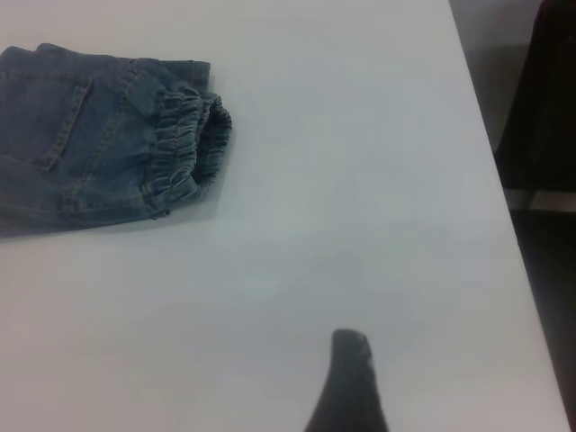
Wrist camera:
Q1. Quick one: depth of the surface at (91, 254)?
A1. 46.6 centimetres.

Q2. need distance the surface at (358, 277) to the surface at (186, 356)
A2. 14.3 centimetres.

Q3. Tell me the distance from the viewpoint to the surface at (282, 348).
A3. 40.4 centimetres.

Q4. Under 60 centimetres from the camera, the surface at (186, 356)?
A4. Yes.

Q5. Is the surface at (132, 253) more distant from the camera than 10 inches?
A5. Yes.

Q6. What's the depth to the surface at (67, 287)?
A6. 45.3 centimetres.

